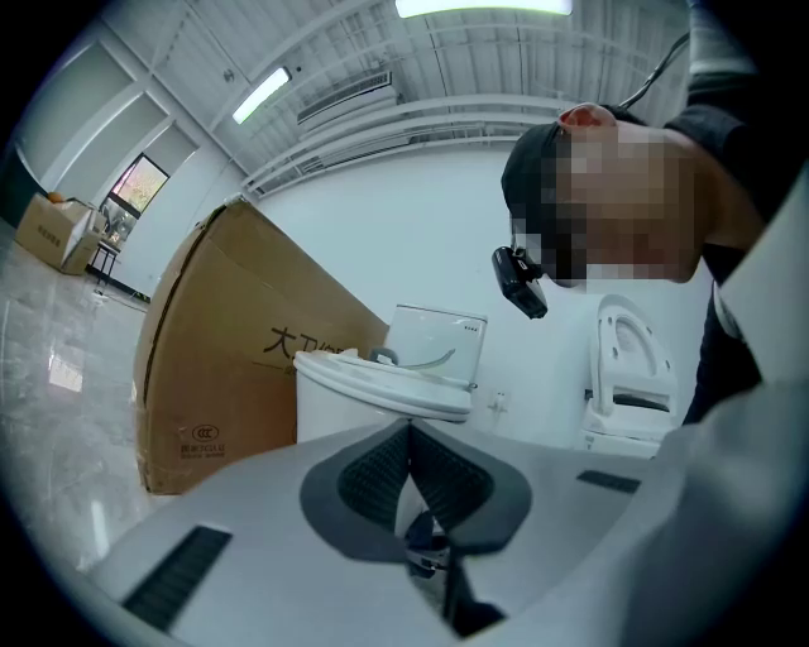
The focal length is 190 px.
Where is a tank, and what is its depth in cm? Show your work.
Location: (422, 335)
Endpoints: (389, 332), (479, 352)
Size in pixels = √((479 − 389)² + (352 − 332)²) = 92 px
Physical size ≈ 33.2 cm
Distance from the camera = focal length × physical size / size in pixels = 190 × 33.2 / 92 = 68.6 cm
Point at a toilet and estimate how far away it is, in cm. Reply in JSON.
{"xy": [344, 392], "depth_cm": 21.0}
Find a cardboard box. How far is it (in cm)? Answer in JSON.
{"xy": [240, 300], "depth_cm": 31.3}
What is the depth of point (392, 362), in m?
0.648
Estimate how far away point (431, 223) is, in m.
1.136
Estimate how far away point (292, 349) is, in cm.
45.4
